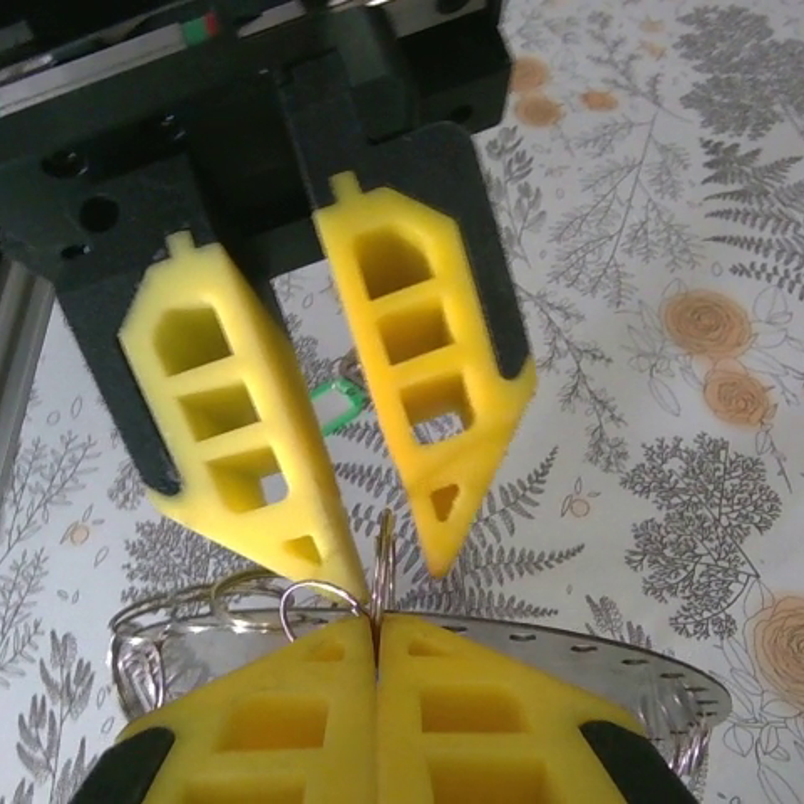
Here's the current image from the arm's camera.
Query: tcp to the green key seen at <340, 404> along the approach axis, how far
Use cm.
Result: Around 19.5 cm to go.
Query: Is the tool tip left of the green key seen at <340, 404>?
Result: no
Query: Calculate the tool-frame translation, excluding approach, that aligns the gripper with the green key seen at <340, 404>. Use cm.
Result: It's 1.1 cm left and 5.3 cm down.
